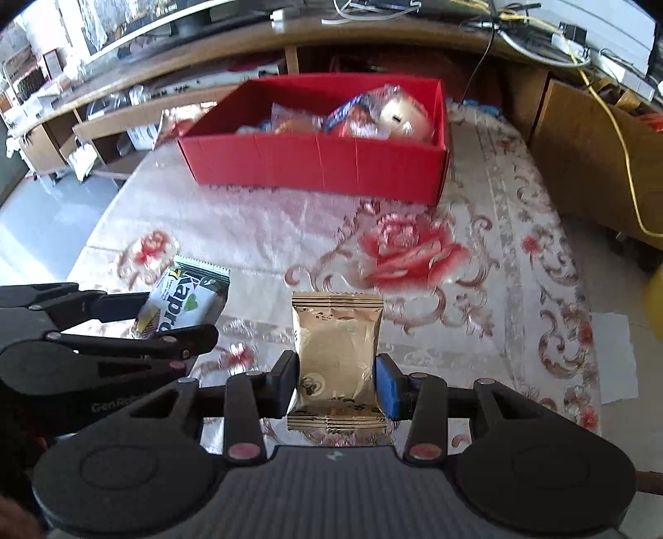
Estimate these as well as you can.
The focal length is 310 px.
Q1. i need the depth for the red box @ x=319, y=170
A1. 28.6 cm.

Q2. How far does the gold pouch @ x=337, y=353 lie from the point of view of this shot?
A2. 14.1 cm.

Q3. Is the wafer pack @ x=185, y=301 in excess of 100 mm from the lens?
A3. Yes.

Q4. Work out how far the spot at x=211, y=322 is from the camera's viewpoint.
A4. 18.5 cm.

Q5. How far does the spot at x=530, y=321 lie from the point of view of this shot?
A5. 21.8 cm.

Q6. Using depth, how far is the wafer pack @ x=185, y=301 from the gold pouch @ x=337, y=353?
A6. 10.7 cm.

